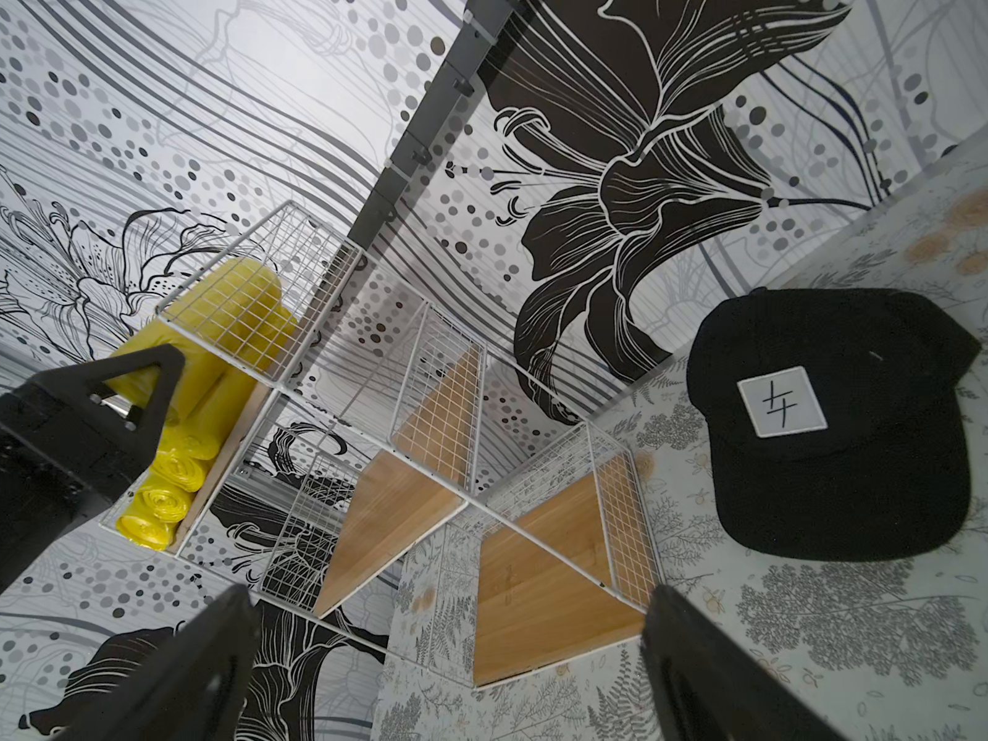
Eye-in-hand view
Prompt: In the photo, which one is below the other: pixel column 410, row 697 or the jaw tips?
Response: In the photo, pixel column 410, row 697 is below the jaw tips.

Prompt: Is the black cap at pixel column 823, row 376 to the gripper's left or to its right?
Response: Pretty sure it's right.

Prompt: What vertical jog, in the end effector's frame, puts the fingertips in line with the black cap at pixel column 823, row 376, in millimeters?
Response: You'd move 58 millimeters down.

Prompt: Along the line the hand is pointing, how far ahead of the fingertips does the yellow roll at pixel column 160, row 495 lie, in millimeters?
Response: Approx. 220 millimeters.

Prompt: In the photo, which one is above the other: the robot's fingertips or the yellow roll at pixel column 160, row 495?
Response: In the photo, the yellow roll at pixel column 160, row 495 is above the robot's fingertips.

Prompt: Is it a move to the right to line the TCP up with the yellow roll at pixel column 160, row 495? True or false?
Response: false

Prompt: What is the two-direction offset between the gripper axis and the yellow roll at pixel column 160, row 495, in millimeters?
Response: It's 260 millimeters left and 171 millimeters down.

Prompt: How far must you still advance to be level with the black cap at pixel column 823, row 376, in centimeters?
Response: Around 22 centimeters to go.

